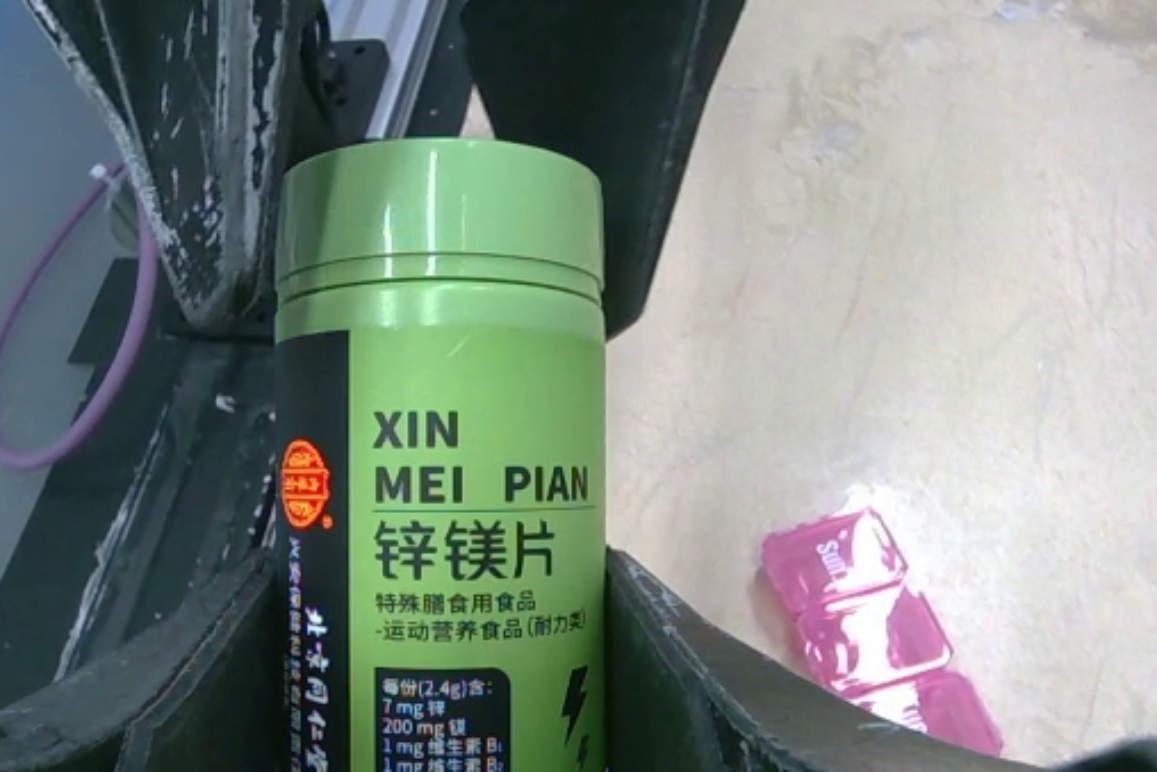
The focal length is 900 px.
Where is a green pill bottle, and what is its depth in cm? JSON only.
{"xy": [442, 461], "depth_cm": 11.1}
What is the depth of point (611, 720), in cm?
13.0
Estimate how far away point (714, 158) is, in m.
0.406
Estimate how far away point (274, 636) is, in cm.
12.6
